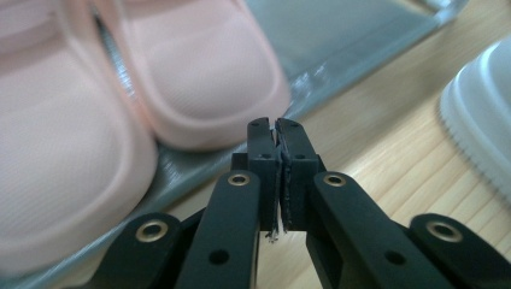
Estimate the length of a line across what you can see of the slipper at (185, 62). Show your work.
Actual size ≈ 8.4 cm
Endpoints: (132, 86), (259, 29)
Size in the image = √((259 - 132)² + (86 - 29)²) = 139 px
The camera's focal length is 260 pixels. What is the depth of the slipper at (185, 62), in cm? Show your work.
Depth = focal length · actual size / size in the image = 260 · 8.4 / 139 = 15.7 cm
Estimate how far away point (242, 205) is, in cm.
6.2
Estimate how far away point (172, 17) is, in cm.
17.0
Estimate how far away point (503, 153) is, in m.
0.139
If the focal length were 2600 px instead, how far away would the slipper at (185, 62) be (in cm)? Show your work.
Depth = focal length · actual size / size in the image = 2600 · 8.4 / 139 = 157.1 cm
